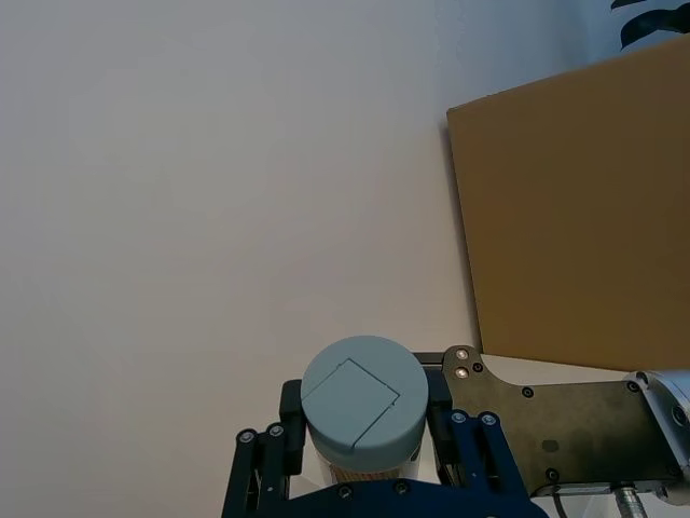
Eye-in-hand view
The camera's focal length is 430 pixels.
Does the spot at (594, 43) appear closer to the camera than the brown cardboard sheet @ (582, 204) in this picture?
No
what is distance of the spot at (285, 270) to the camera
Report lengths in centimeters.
Around 56.2 centimeters
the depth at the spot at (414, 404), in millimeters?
Around 163 millimeters
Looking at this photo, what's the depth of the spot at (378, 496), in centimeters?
Around 12.7 centimeters
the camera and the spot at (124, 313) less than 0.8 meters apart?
Yes
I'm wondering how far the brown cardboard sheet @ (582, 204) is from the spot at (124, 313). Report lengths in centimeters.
Around 70.7 centimeters
